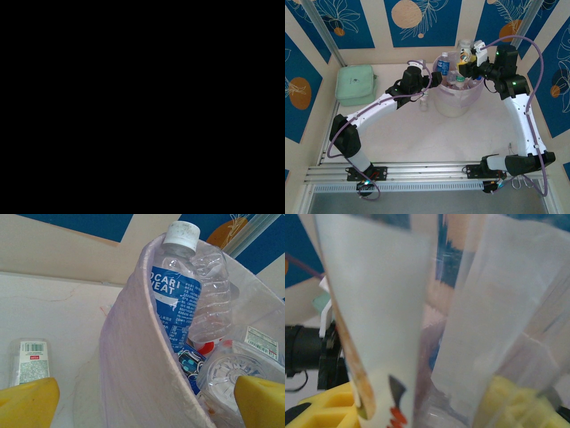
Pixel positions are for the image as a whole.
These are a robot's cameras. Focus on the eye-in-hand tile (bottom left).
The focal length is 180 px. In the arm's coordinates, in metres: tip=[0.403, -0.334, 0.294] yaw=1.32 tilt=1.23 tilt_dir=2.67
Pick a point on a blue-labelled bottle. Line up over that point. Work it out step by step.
Blue-labelled bottle: at (175, 299)
Where the gripper would land: (145, 386)
Gap right in the image: about 0.025 m
Gap up in the image: about 0.075 m
Image right, in the arm's axes = (cos(yaw), sin(yaw)) = (cos(1.32), sin(1.32)) = (0.248, 0.969)
Image up, in the arm's axes = (-sin(yaw), cos(yaw)) = (-0.969, 0.248)
Move = gap right * image right + gap up * image up = 0.025 * (0.248, 0.969) + 0.075 * (-0.969, 0.248) = (-0.066, 0.043) m
New position = tip + move = (0.403, -0.334) + (-0.066, 0.043) = (0.337, -0.291) m
Length of the move = sqrt((-0.066)^2 + 0.043^2) = 0.079 m
Already lined up (within 0.02 m)? 0.079 >= 0.02, so no
